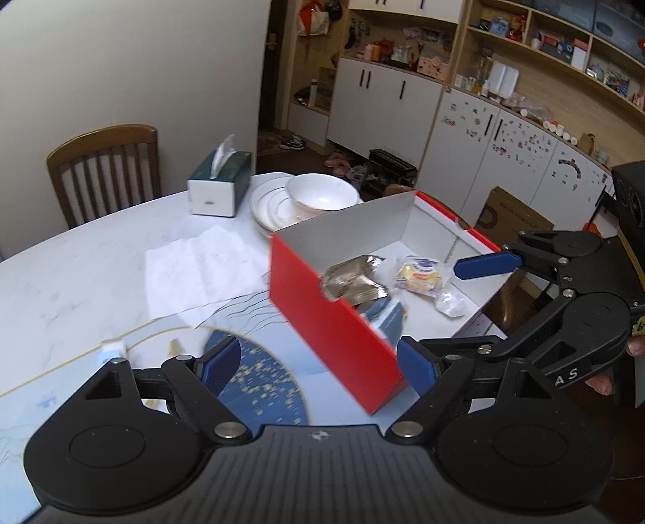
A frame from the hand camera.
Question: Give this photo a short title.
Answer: Robot gripper at a dining table

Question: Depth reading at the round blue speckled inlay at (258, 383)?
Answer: 309 mm

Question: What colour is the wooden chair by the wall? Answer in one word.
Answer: Brown

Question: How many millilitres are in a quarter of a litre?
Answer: 250 millilitres

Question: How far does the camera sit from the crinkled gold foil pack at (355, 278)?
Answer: 366 mm

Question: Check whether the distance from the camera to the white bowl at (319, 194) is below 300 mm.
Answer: no

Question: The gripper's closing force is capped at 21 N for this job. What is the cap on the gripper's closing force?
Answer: The closing force is capped at 21 N.

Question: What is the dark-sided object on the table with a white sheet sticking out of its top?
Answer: It is a tissue box.

